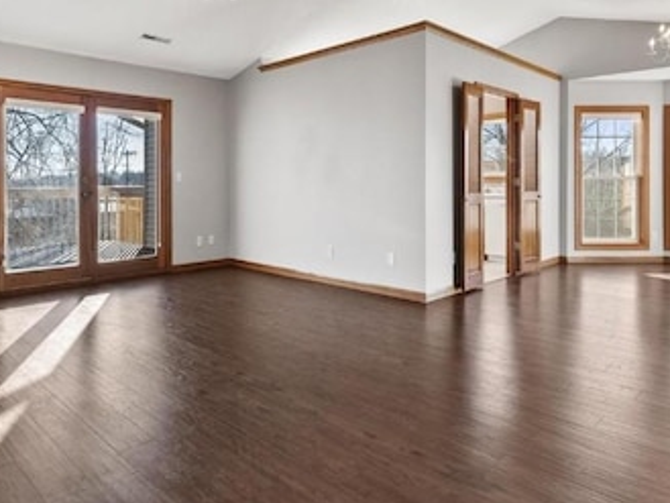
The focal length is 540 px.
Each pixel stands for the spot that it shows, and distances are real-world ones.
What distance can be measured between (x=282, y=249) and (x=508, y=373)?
145 inches

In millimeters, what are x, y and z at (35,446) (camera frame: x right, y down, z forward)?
(-1268, 808, 2315)

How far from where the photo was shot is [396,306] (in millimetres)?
4932

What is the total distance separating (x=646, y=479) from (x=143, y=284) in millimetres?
5010

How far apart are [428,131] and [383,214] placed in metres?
0.93

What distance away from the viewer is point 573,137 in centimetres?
731

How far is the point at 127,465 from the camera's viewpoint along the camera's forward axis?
7.19 ft

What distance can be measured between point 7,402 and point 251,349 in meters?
1.44

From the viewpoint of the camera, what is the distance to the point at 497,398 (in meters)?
2.89

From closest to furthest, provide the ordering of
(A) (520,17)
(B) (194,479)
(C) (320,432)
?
(B) (194,479)
(C) (320,432)
(A) (520,17)

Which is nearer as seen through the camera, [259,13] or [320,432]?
[320,432]

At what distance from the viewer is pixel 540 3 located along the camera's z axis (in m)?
5.88

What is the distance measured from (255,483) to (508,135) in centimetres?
532

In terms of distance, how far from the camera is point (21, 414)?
261 centimetres

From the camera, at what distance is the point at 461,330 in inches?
163

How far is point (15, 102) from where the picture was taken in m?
5.19

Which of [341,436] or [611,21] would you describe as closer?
[341,436]

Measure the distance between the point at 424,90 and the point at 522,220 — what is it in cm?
247

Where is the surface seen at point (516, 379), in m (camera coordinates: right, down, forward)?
(1.00, 0.69, 3.15)

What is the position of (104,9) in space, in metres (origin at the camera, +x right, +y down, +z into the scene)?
(-2.15, -2.26, 4.66)

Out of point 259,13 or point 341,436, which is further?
point 259,13

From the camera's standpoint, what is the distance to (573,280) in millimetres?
6245

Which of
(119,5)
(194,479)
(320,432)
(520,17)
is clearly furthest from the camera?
(520,17)
